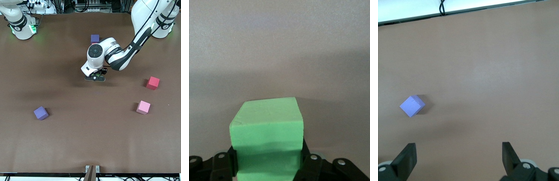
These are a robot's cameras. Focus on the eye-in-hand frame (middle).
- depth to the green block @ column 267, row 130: 0.114 m
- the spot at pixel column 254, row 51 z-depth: 0.156 m
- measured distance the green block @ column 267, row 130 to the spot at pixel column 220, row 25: 0.116 m
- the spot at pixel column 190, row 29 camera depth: 0.151 m
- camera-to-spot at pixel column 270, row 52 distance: 0.155 m
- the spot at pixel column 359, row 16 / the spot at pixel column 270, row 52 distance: 0.096 m
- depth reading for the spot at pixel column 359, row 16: 0.145 m
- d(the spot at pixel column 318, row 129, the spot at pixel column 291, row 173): 0.070 m
